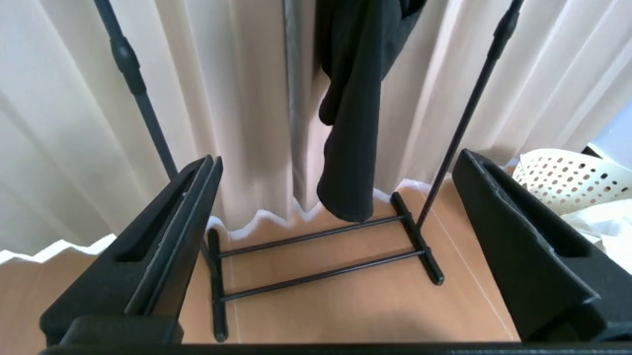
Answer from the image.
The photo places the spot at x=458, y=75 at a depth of 1046 mm.
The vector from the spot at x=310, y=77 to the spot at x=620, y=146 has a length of 1442 mm.
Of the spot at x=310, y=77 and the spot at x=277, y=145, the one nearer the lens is the spot at x=310, y=77.
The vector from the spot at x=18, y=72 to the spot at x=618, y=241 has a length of 1535 mm.
